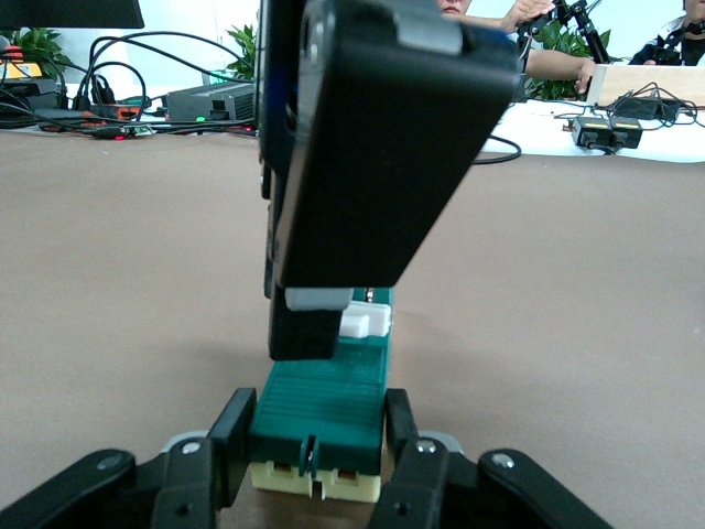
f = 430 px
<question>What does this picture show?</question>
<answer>A black robot gripper holds a green plastic object with white and cream parts over a brown surface, with cables, equipment, plants and people in the background.</answer>
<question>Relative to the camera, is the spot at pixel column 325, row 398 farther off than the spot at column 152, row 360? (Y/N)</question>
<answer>N</answer>
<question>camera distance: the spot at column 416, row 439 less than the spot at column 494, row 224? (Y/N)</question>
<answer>Y</answer>
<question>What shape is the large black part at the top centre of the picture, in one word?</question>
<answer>Rectangular</answer>
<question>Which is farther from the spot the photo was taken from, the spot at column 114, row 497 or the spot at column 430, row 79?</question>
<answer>The spot at column 114, row 497</answer>
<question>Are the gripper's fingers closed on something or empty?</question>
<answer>They are closed on a green object.</answer>
